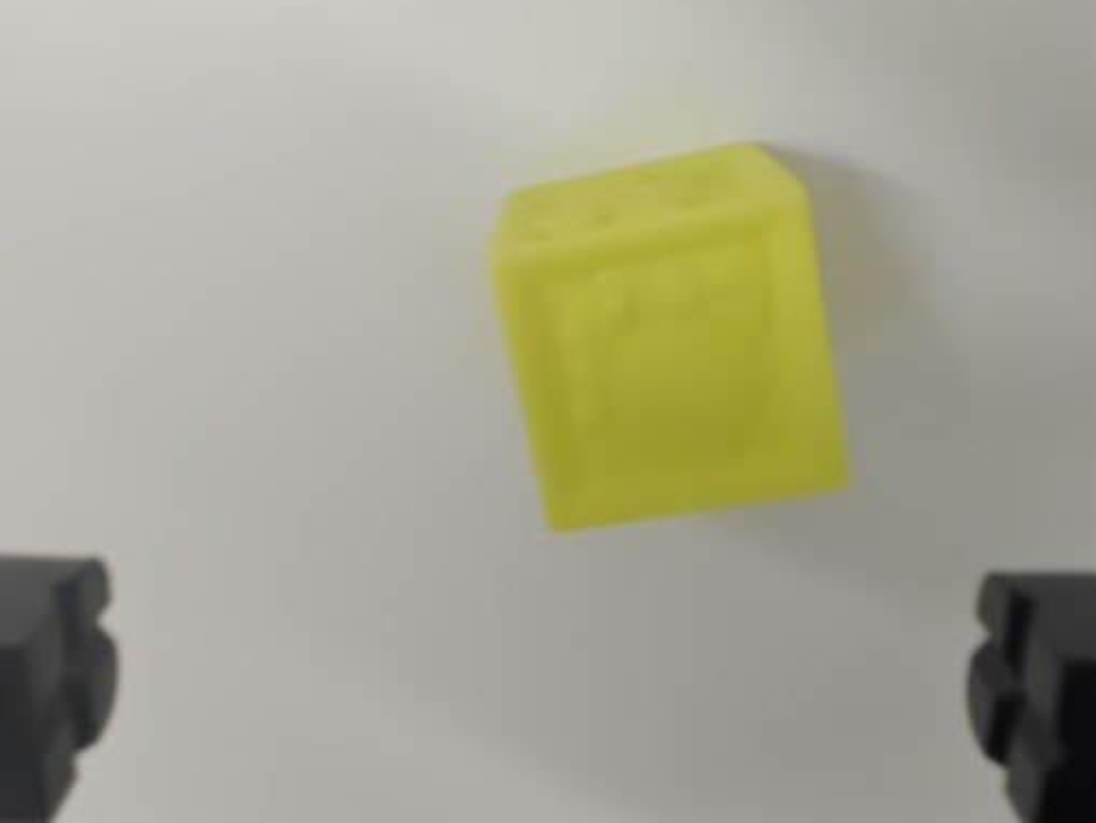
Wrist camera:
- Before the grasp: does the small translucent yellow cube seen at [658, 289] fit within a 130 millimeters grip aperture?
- Yes
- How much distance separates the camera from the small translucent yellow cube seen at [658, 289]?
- 0.189 meters or so.
